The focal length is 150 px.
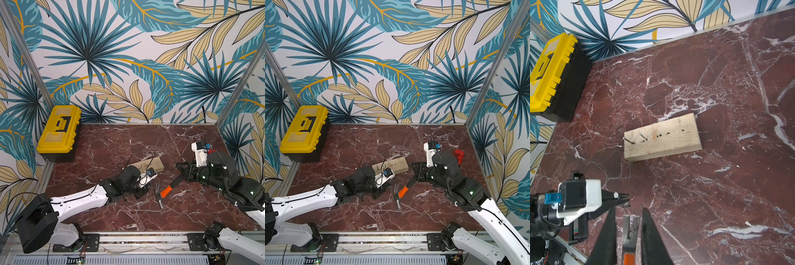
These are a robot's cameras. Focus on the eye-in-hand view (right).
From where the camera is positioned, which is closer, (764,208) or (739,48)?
(764,208)

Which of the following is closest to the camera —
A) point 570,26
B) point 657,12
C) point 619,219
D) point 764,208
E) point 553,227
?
point 553,227

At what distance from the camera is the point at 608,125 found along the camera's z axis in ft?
1.73

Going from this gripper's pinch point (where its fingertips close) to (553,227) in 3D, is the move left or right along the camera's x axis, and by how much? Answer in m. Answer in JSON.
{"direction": "left", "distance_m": 0.148}

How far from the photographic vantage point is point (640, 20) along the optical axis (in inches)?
21.88

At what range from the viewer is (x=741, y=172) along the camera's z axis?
364 millimetres

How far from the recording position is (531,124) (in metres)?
0.60

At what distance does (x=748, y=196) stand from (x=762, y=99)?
0.21 metres

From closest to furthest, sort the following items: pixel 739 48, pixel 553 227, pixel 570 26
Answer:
pixel 553 227 < pixel 739 48 < pixel 570 26

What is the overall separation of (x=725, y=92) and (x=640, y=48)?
0.41m

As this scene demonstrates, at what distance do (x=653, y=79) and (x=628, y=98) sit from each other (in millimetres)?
111

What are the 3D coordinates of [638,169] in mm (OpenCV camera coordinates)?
(-73, 101, 431)

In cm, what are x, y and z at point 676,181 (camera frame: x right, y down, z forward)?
(3.0, 11.3, 39.2)

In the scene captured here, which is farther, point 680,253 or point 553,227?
point 680,253

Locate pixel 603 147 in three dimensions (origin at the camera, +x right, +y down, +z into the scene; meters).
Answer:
(-0.210, 0.049, 0.498)

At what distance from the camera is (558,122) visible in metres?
0.64

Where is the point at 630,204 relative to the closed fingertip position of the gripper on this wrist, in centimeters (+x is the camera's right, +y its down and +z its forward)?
(-6.7, 13.5, 30.6)

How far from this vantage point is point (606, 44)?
0.65 metres

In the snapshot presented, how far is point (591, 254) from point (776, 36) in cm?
57.7

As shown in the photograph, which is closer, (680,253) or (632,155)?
(680,253)

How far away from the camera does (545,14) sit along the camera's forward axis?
539mm

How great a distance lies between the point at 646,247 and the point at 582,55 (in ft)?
2.57

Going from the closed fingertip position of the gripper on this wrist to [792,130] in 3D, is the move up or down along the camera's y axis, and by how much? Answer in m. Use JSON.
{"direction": "up", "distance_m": 0.054}

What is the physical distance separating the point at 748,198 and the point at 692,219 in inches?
4.53

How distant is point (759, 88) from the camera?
0.42m

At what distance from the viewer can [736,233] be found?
12.93 inches

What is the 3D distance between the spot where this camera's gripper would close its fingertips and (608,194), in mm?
179
